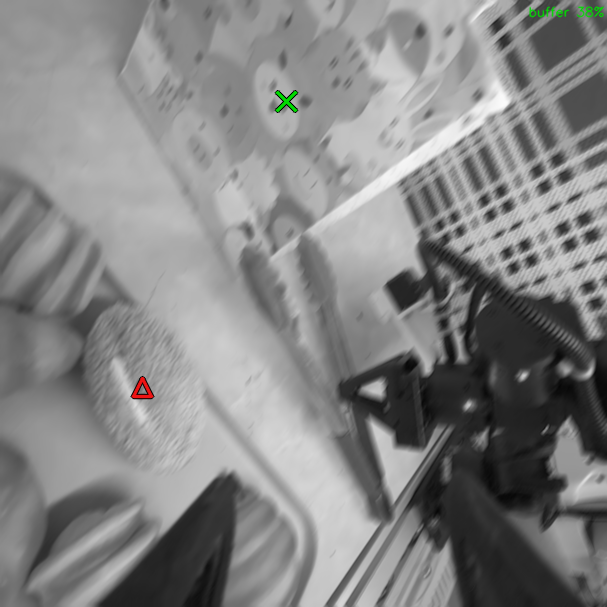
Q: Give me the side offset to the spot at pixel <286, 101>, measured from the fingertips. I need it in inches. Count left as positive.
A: 1.5
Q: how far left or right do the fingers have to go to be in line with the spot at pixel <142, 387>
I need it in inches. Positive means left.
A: 4.8
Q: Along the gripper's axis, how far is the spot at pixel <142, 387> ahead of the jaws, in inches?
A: 4.3
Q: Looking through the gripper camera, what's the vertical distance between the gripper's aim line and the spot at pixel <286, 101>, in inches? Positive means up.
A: 3.7
